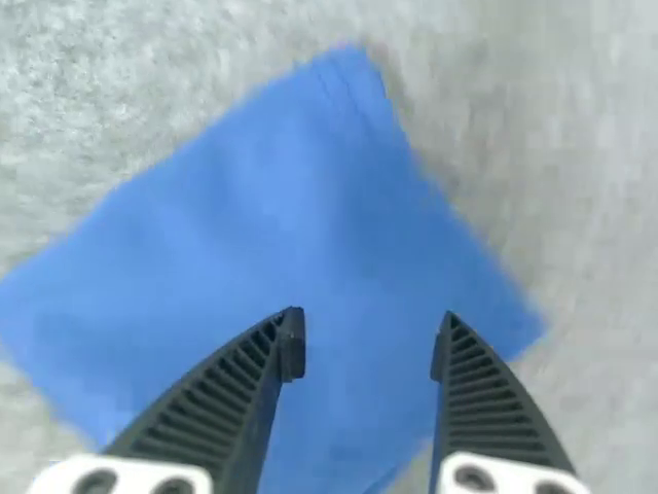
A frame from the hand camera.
Question: Camera-to-spot at (344, 217) range (millimeters)? Digits only.
Answer: 196

Question: Tell me how far into the scene the spot at (501, 28) sits, measured from the camera. Give it in millimeters. Digits only.
Answer: 199

Question: Need to know if the spot at (227, 377) is further from the camera than the spot at (508, 184).
Answer: no

